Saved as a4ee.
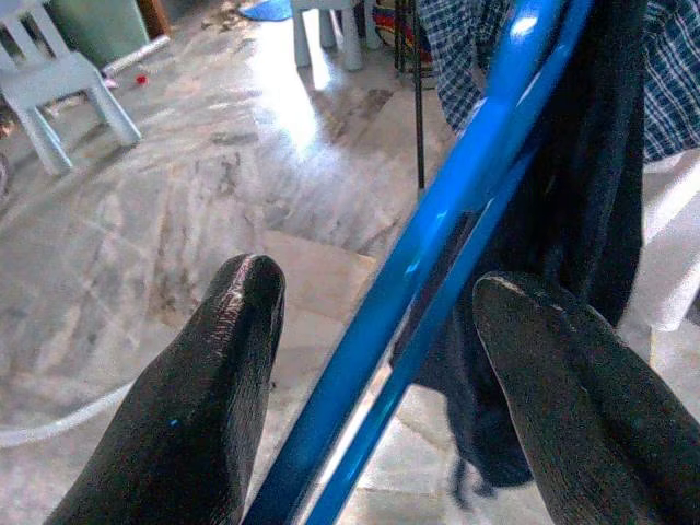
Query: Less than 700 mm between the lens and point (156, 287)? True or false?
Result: false
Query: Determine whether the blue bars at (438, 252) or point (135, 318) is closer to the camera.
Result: It looks like the blue bars at (438, 252) is nearer.
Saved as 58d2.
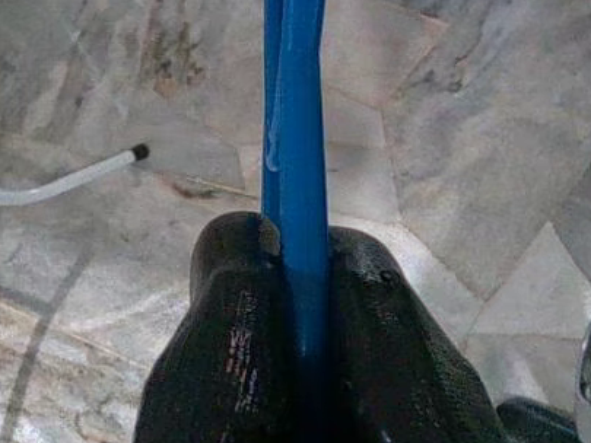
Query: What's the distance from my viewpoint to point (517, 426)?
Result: Estimated at 688 mm.
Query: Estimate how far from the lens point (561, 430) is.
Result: I'd say 671 mm.
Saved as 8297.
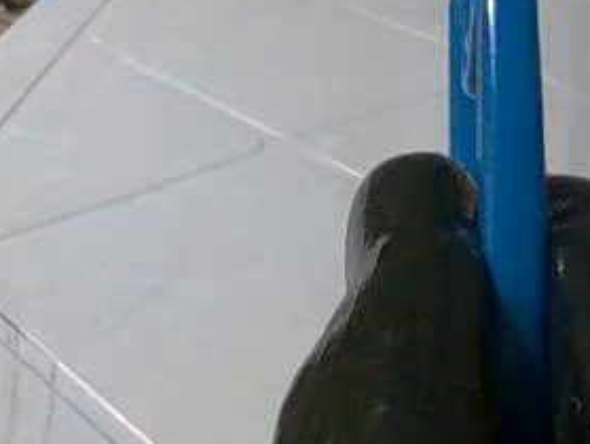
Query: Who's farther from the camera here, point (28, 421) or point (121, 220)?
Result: Point (121, 220), by depth.
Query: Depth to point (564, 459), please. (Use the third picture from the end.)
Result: It's 67 mm away.
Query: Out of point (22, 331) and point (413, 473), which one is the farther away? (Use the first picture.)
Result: Looks like point (22, 331).
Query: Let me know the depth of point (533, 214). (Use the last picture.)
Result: It's roughly 75 mm from the lens.
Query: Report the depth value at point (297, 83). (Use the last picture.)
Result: About 337 mm.
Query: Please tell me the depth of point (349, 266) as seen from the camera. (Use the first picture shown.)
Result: It's about 1108 mm away.
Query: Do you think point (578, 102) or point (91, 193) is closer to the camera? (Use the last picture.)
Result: The nearer one is point (91, 193).
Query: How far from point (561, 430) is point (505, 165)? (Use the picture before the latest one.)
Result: It comes to 367 mm.
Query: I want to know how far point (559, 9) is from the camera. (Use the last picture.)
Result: I'd say 415 mm.
